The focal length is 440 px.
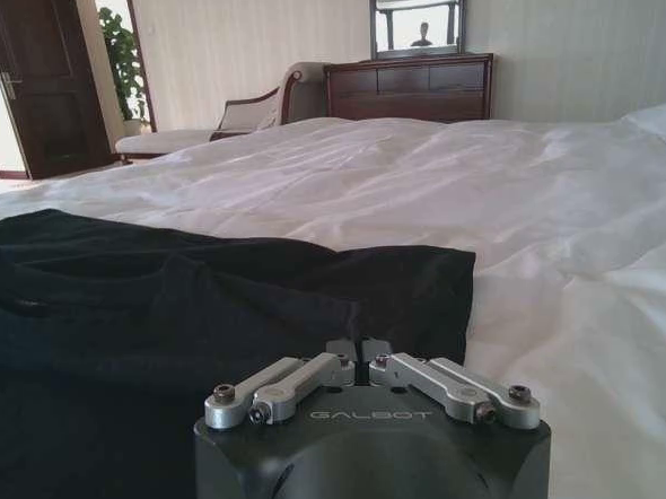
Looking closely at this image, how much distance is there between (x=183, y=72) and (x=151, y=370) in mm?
4466

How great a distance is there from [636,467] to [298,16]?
3.96m

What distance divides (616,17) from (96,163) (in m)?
4.87

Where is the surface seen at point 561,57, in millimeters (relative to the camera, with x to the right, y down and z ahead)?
(1582, -1334, 3020)

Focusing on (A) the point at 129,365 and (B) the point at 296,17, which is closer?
(A) the point at 129,365

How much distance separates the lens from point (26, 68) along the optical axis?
410.9 centimetres

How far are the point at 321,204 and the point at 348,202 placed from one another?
38 millimetres

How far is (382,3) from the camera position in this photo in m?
3.29

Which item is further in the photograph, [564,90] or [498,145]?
[564,90]

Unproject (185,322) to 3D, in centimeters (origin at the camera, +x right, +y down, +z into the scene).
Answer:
(-10.5, 5.2, 31.6)

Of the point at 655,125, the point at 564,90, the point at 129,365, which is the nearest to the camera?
the point at 129,365

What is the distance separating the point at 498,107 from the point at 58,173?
13.651 feet

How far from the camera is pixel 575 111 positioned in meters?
3.10

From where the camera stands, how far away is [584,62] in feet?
9.79

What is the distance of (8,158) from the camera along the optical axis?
426.4 cm

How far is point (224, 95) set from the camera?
4093 millimetres

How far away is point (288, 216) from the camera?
22.54 inches

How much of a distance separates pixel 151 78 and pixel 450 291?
4.71 metres

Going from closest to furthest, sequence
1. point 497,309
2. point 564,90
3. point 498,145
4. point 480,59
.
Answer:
point 497,309 → point 498,145 → point 480,59 → point 564,90

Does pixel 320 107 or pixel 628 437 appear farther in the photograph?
pixel 320 107

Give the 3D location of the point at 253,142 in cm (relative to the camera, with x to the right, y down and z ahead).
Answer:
(-22.2, -29.9, 123.6)

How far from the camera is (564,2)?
290.8 cm

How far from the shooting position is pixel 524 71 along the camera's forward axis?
10.285 feet
